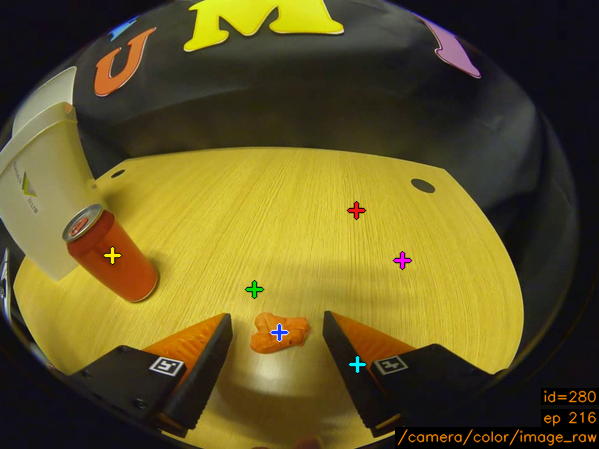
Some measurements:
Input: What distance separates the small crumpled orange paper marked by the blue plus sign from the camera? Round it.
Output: It's about 14 centimetres away.
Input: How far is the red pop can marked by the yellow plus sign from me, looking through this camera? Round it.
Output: Approximately 11 centimetres.
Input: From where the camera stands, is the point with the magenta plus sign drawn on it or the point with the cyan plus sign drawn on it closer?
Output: Going with the point with the cyan plus sign drawn on it.
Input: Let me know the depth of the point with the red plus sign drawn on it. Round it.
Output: Its depth is about 28 centimetres.
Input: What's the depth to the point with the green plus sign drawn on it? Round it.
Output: 18 centimetres.
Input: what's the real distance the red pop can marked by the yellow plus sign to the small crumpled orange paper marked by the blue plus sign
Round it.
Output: Close to 16 centimetres.
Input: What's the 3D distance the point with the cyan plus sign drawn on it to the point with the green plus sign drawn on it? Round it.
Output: roughly 13 centimetres
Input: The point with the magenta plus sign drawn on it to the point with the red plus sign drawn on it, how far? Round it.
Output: They're about 11 centimetres apart.
